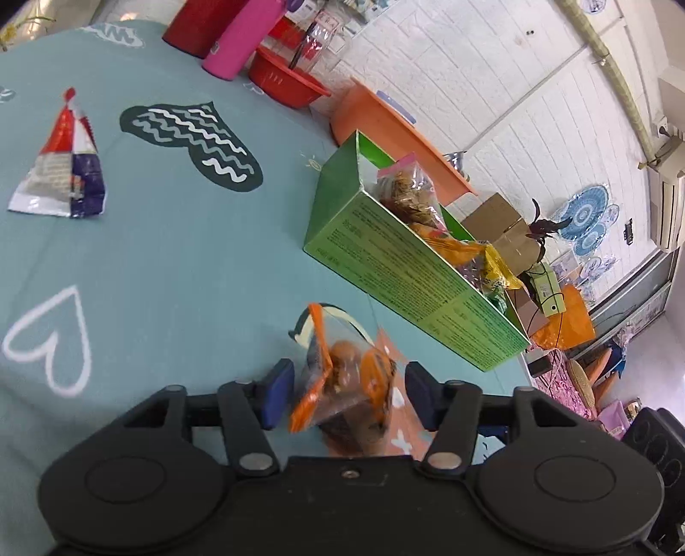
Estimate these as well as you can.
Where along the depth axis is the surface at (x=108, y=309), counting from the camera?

~0.111 metres.

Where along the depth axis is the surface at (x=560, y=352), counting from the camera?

~1.732 metres.

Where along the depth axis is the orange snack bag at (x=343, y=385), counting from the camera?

~0.138 metres.

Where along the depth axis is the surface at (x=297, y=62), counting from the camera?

~0.489 metres.

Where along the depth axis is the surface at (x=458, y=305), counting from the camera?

~0.285 metres.

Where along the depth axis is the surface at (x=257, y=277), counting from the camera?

~0.195 metres.

